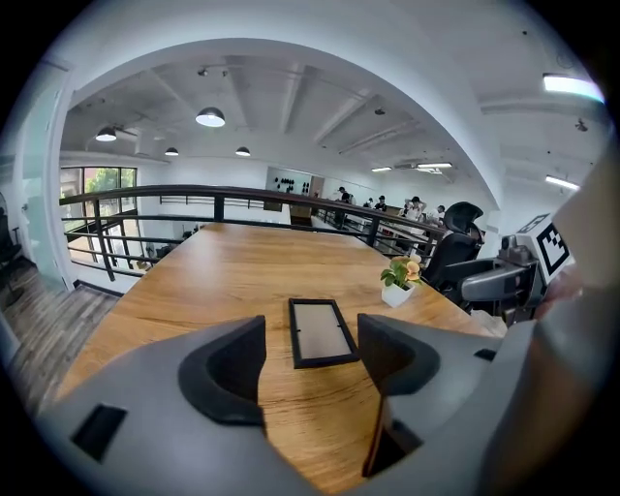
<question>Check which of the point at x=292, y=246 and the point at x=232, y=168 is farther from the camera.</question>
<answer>point at x=232, y=168</answer>
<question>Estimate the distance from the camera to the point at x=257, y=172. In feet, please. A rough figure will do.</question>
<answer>17</answer>
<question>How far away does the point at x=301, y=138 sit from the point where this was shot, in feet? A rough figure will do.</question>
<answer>16</answer>
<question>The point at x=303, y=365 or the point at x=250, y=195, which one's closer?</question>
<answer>point at x=303, y=365</answer>
